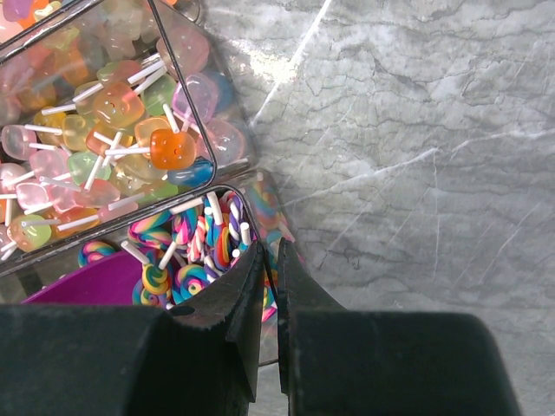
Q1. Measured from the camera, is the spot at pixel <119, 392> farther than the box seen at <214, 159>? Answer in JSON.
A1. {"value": false}

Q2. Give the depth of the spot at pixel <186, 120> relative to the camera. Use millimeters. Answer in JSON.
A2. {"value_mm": 162}

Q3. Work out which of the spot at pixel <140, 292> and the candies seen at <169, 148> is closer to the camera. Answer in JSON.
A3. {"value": "candies seen at <169, 148>"}

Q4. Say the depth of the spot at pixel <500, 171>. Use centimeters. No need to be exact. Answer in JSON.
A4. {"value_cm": 16}

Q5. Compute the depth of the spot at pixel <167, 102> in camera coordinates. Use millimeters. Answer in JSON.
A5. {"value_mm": 165}

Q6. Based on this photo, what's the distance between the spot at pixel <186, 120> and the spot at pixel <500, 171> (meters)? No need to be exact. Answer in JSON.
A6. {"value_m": 0.15}

